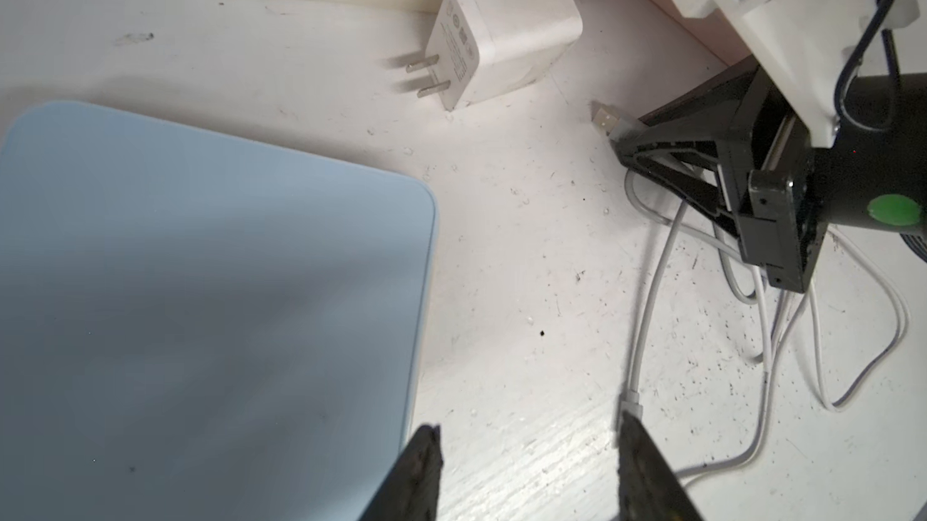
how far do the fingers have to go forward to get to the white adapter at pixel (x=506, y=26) 121 millimetres
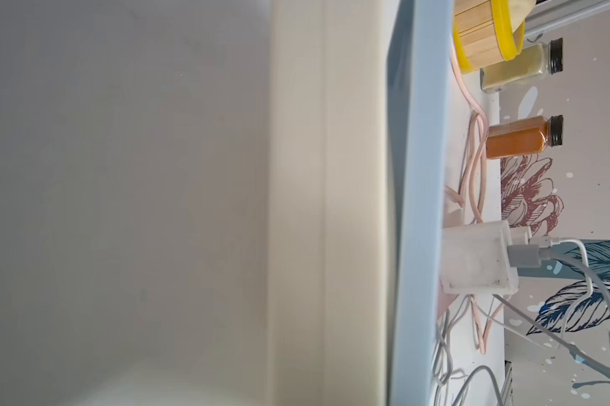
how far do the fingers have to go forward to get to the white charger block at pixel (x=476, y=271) 145 millimetres
